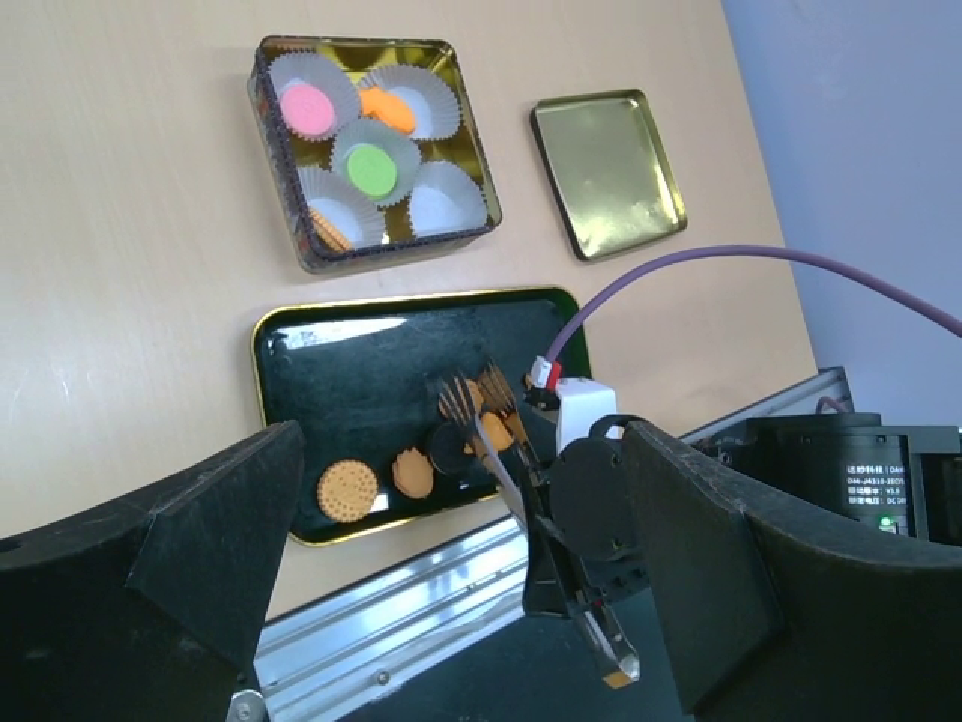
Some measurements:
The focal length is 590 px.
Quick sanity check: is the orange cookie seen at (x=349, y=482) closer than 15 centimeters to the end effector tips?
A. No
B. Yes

A

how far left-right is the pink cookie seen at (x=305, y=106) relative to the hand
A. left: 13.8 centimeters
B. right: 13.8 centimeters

A

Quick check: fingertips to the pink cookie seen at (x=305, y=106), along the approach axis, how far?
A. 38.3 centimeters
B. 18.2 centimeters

A

